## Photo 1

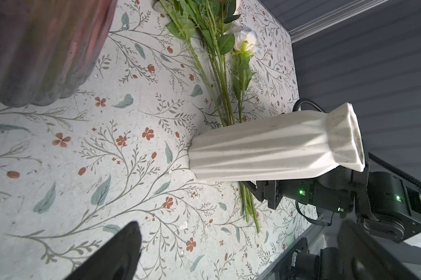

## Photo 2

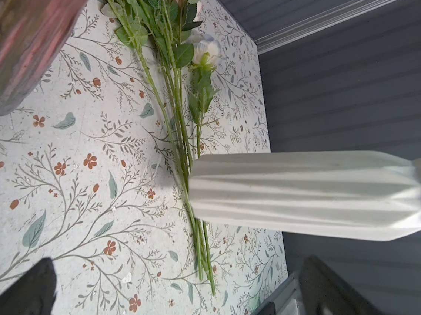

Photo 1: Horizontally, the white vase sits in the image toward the right.
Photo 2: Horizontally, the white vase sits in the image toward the right.
